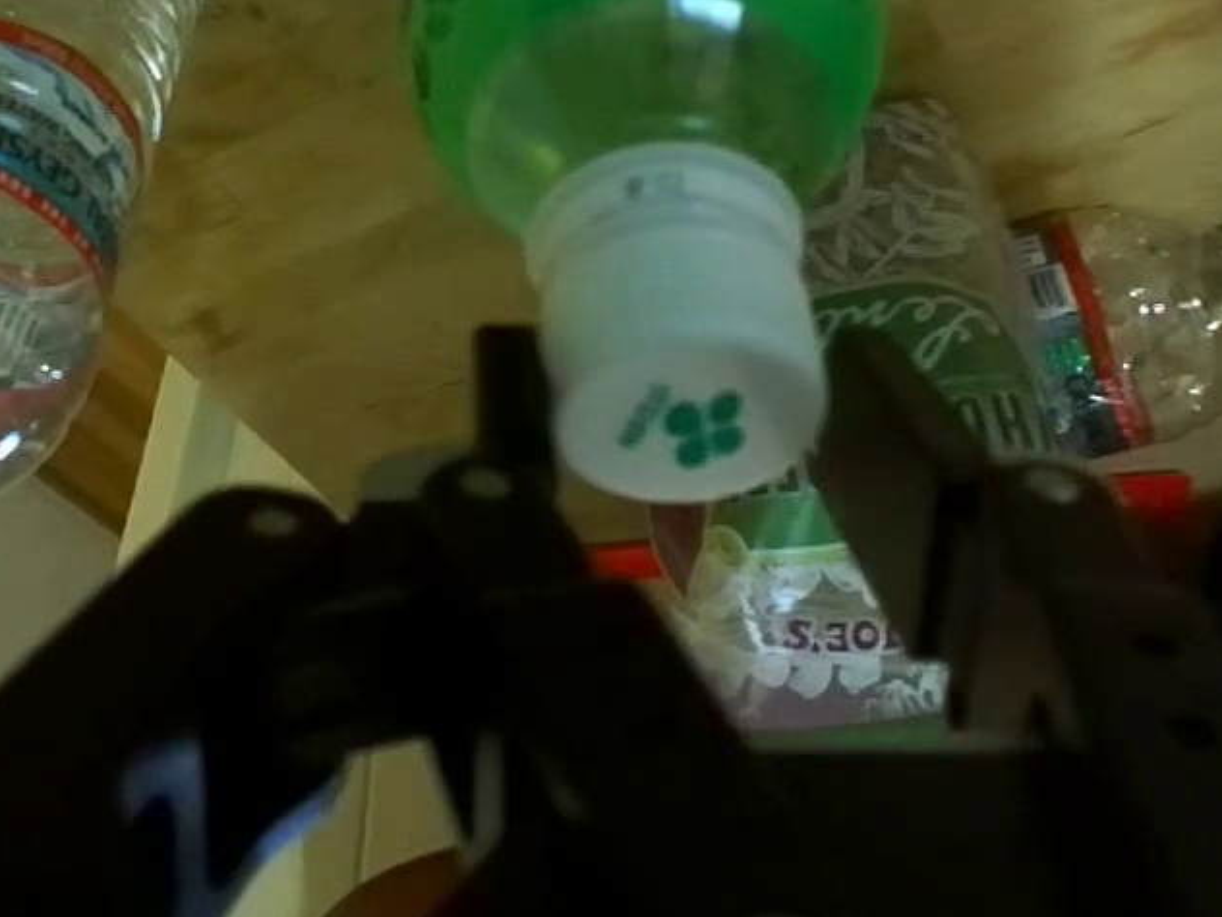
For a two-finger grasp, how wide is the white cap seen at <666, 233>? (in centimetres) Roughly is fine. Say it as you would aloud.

Three centimetres

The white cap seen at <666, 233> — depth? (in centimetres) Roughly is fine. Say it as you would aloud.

Fifteen centimetres

